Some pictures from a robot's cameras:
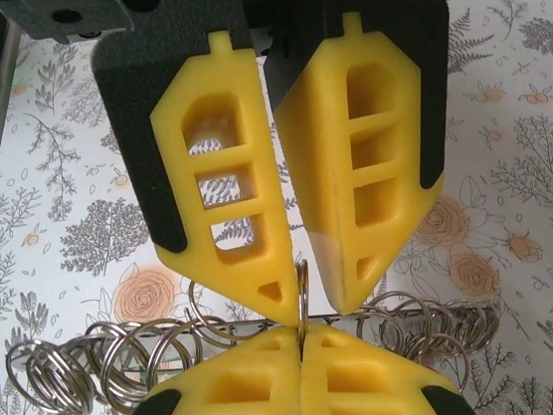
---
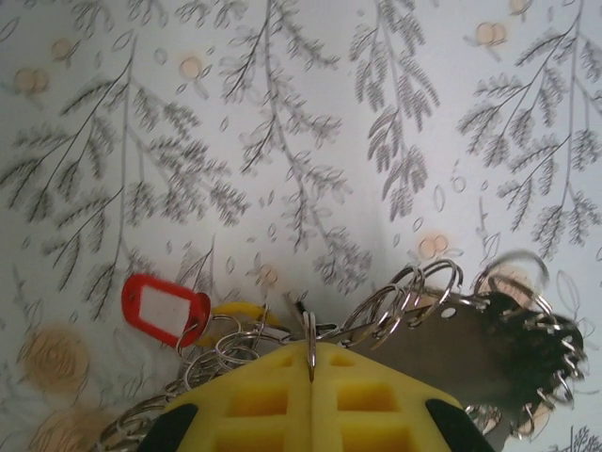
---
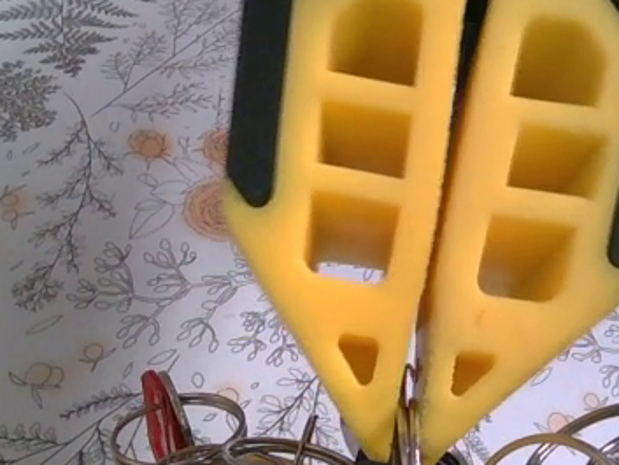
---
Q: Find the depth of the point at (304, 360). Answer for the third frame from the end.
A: About 72 mm.
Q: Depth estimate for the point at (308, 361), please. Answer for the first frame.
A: About 72 mm.
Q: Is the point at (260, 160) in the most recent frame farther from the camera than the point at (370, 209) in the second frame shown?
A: No.
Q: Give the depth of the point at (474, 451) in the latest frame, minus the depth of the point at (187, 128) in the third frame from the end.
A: 181 mm.
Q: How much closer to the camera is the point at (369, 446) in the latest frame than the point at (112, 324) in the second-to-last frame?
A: 75 mm.
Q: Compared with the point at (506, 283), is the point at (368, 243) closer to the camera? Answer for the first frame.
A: Yes.
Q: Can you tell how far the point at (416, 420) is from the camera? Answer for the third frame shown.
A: About 82 mm.
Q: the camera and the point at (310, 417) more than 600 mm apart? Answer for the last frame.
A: No.
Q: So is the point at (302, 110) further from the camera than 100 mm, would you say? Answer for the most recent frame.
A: No.
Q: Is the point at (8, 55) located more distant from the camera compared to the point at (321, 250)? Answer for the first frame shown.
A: Yes.
